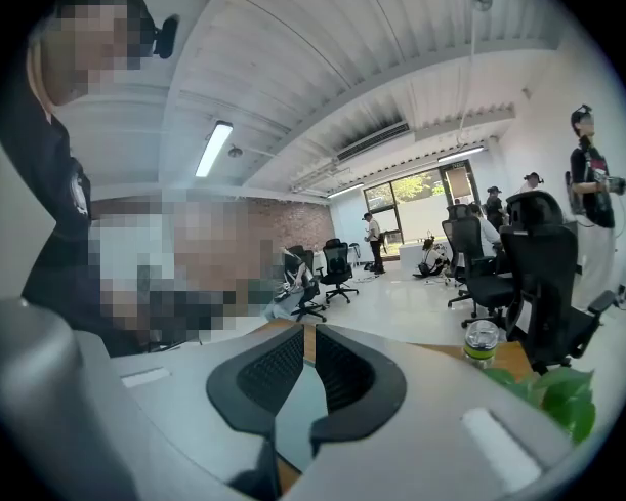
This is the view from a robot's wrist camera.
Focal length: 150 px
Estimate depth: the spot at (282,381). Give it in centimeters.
6

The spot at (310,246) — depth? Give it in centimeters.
474

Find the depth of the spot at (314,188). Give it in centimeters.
476

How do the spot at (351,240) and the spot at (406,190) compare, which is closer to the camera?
spot at (406,190)

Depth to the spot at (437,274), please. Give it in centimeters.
261

